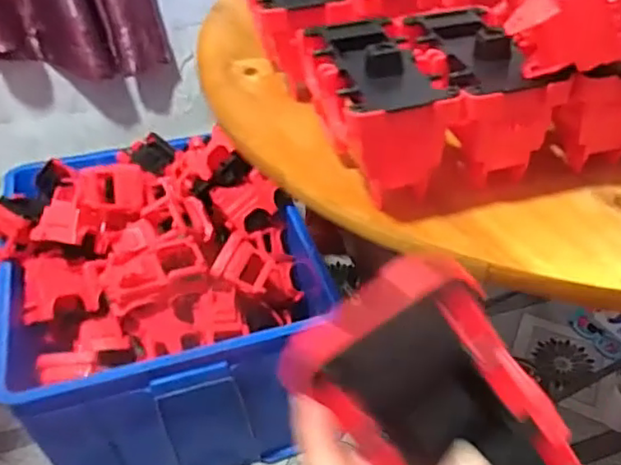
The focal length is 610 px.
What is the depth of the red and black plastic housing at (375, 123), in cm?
45.9
